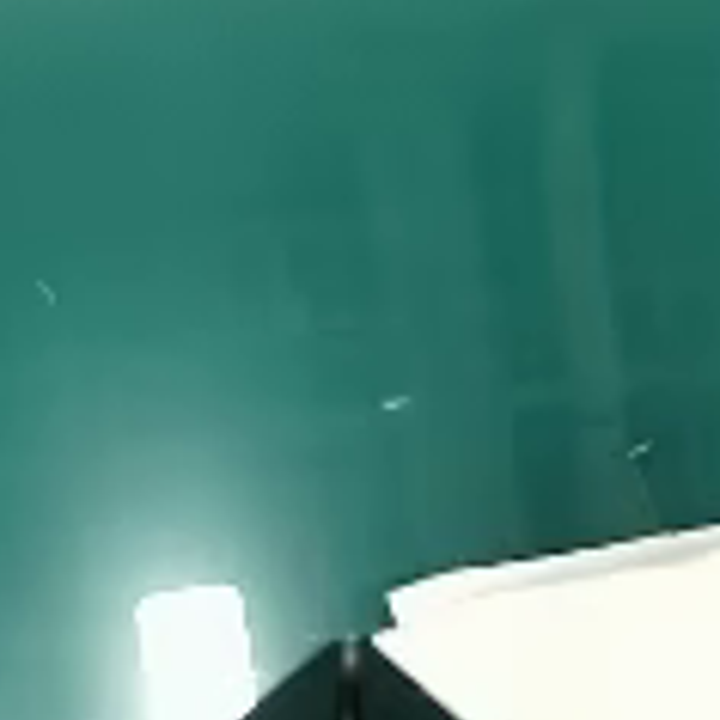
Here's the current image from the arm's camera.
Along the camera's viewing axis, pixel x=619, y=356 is 46 centimetres out.
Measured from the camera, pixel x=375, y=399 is 45 centimetres away.
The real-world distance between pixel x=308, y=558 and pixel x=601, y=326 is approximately 12 centimetres.
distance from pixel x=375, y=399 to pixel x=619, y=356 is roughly 8 centimetres
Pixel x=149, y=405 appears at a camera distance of 46 centimetres.
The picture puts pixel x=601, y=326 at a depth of 46 centimetres.
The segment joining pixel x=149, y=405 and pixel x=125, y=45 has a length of 12 centimetres.
